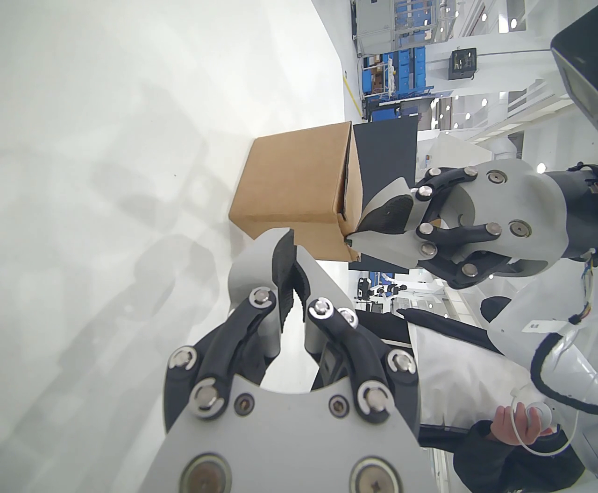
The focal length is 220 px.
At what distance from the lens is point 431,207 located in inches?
6.52

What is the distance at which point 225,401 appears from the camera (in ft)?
0.191

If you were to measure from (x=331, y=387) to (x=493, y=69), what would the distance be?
852.2 cm

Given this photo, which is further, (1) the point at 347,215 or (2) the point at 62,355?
(1) the point at 347,215

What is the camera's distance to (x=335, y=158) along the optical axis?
0.157m

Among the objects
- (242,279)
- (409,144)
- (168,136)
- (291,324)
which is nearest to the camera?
(242,279)

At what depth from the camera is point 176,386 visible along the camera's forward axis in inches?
2.48

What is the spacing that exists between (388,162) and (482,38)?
7.456 metres

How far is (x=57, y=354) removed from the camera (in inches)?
3.11

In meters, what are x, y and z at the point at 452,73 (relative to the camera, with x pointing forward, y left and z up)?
(5.387, -4.159, 4.579)

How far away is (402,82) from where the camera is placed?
569.4cm

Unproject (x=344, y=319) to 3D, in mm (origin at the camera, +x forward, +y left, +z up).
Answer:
(82, -19, -26)

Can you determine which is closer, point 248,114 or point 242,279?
point 242,279

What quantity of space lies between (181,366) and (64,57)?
0.408ft

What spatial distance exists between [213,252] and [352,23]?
20.844 feet

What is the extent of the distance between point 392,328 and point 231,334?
0.804 metres

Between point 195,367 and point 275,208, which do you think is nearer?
point 195,367

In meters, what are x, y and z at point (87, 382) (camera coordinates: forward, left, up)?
(0.088, 0.087, -0.056)

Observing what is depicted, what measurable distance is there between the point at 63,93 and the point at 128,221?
55 mm

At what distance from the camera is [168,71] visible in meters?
0.119

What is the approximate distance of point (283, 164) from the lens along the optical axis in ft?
0.563

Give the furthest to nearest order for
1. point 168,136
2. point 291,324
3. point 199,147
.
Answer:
point 291,324
point 199,147
point 168,136

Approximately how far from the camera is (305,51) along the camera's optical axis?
0.299m
